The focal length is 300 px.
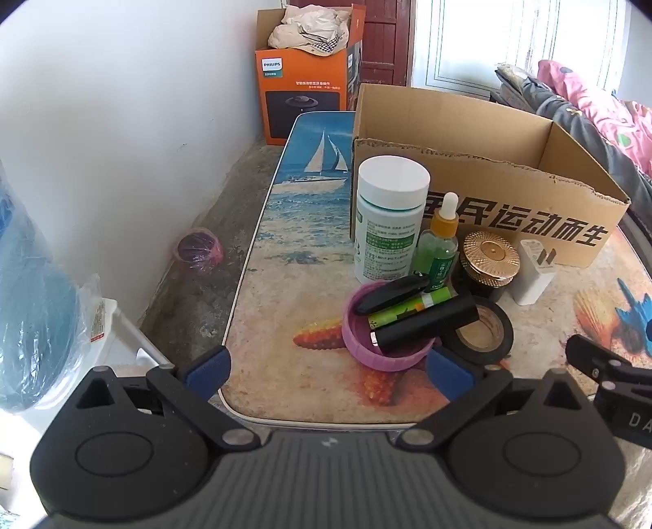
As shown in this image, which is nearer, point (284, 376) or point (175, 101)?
point (284, 376)

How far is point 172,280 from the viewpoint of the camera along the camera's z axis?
899mm

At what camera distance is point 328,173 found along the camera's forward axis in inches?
15.56

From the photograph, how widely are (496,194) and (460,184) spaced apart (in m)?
0.04

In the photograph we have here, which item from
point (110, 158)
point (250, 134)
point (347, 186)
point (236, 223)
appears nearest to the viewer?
point (347, 186)

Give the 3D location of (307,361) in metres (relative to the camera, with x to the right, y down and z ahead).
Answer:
(-0.015, 0.063, 0.223)

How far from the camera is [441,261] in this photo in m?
0.22

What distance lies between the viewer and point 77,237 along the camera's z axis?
0.52m

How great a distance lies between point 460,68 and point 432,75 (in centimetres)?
20.7

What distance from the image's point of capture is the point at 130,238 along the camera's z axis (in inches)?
28.34

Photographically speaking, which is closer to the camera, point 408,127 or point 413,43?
point 408,127

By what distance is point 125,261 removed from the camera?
28.14 inches

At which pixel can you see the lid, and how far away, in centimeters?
(375, 359), 20.2 centimeters

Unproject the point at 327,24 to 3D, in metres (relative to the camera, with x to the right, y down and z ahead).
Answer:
(-0.002, -1.128, 1.001)

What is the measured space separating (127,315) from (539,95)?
1452 mm

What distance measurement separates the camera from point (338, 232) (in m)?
0.32

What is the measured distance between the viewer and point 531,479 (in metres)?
0.04

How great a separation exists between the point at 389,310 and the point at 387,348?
29 millimetres

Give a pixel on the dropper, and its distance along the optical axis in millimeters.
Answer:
[442,244], 218 millimeters
